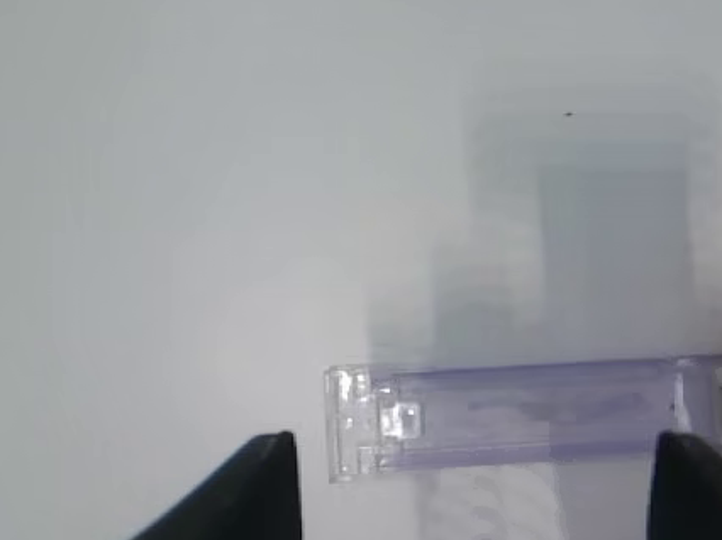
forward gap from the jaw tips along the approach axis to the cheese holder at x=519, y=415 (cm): 14.6
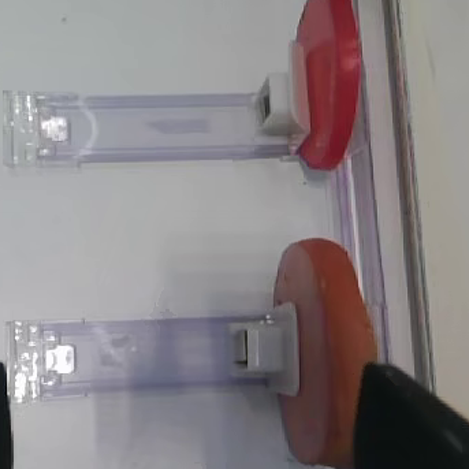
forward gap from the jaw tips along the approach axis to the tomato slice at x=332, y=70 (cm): 18.4
